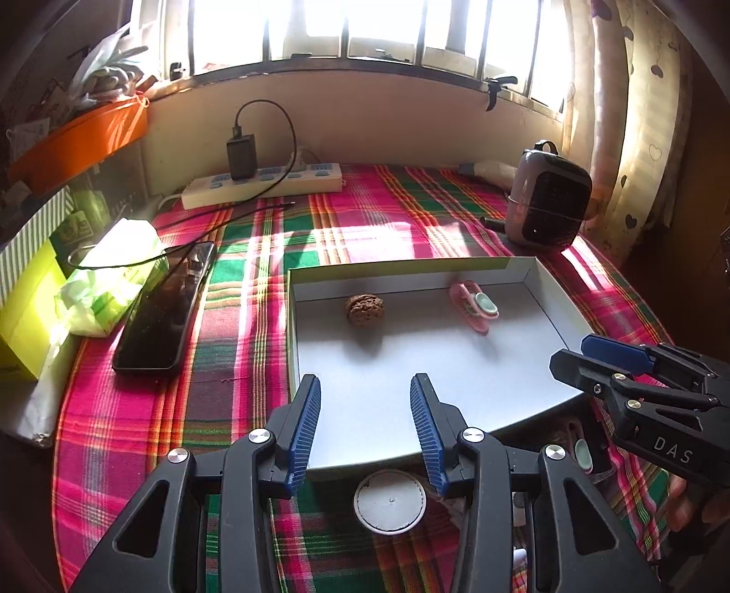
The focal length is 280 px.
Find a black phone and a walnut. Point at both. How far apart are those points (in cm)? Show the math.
Black phone: pixel (167, 310), depth ≈ 20.8 cm
Walnut: pixel (364, 309), depth ≈ 20.1 cm
Difference across the image ≈ 17.8 cm
Depth difference = 20.8 - 20.1 = 0.7 cm
Total distance = √(difference across the image² + depth difference²) = √(17.8² + 0.7²) = 17.8 cm
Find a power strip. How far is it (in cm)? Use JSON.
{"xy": [265, 180], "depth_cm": 36.5}
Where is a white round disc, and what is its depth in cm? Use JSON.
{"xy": [390, 502], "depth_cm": 10.8}
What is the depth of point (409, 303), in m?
0.237
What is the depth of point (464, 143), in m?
0.490
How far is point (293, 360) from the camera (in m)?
0.168
